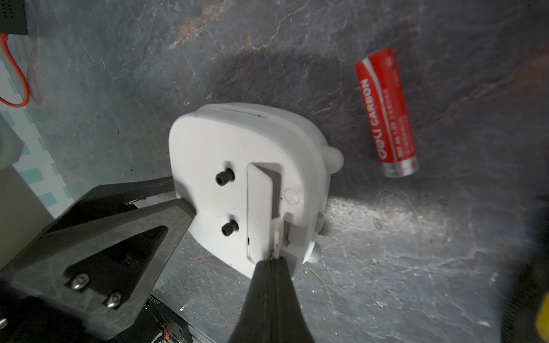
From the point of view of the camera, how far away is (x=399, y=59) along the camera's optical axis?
0.078m

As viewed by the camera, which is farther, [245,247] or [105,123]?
[105,123]

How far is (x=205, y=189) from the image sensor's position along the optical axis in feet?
0.365

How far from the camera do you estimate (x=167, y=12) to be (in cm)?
12.8

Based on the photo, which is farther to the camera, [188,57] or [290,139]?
[188,57]

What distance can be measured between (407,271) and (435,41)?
10.5 centimetres

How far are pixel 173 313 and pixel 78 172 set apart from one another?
301 millimetres

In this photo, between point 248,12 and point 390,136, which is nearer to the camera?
point 390,136

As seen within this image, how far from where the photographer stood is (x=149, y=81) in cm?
16.3

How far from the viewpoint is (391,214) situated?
10.0 centimetres

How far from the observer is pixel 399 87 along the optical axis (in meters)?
0.073

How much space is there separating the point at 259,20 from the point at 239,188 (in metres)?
0.082

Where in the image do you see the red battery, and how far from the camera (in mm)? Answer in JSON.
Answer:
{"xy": [387, 113], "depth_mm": 75}

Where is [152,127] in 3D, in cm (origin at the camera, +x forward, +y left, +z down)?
(18.3, 11.2, -3.4)

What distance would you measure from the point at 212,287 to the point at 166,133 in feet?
0.586

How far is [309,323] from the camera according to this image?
0.541ft

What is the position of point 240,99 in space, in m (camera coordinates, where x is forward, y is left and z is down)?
(0.123, 0.019, -0.039)

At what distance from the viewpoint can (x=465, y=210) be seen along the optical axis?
0.276 feet
